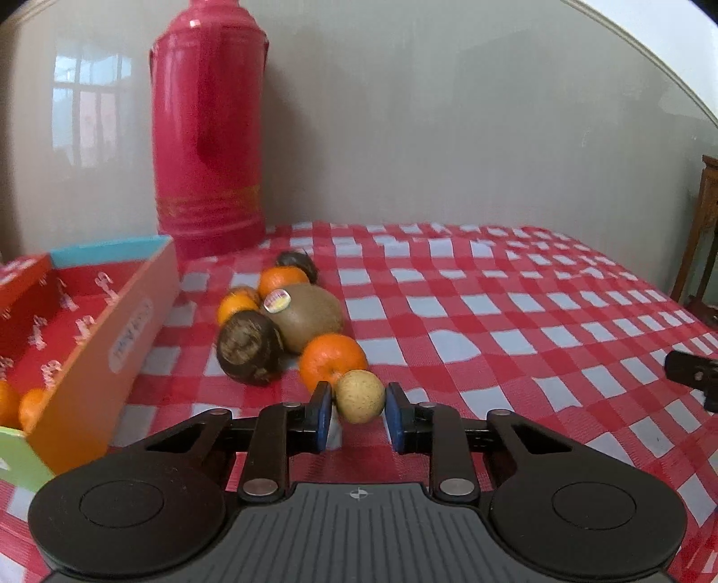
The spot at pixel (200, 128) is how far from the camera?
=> 0.276m.
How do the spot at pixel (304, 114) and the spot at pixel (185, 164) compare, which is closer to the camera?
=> The spot at pixel (185, 164).
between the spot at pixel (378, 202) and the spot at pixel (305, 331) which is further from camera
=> The spot at pixel (378, 202).
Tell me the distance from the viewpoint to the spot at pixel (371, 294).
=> 0.312m.
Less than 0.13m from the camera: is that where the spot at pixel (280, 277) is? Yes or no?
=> No.
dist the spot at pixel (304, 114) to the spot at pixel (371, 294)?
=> 0.327m.
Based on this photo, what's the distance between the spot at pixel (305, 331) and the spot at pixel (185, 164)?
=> 0.260m.
